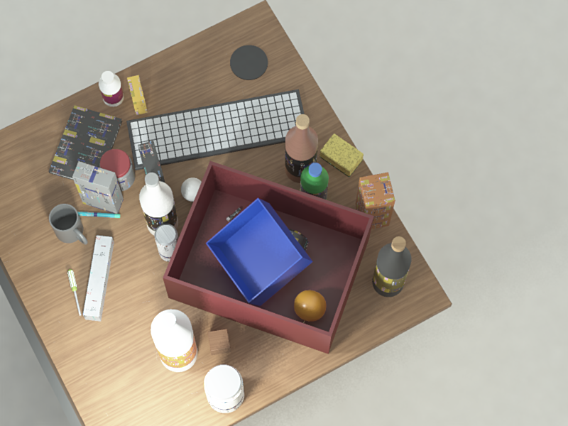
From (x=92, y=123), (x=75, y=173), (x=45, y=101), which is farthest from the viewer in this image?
(x=45, y=101)

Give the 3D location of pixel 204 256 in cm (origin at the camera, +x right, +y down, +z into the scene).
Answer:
(-19.1, 10.4, 321.7)

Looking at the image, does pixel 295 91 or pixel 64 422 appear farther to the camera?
pixel 64 422

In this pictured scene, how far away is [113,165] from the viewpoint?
10.461 feet

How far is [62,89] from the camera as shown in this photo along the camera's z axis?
13.752 ft

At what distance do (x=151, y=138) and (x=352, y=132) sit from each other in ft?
3.299

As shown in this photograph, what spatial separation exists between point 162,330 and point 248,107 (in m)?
0.706

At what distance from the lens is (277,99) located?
3337mm

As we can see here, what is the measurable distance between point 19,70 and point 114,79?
104.9 centimetres

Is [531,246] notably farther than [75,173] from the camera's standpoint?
Yes

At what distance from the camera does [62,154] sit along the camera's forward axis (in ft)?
10.793

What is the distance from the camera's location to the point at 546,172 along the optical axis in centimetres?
411.0

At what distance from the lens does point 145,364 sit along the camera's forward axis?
3.134 meters

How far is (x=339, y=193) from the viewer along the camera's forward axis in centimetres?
327.5

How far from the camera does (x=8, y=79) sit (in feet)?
13.788

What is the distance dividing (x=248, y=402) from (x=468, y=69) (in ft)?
5.150

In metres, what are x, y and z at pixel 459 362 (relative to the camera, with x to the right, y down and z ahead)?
(0.511, 0.434, 3.916)
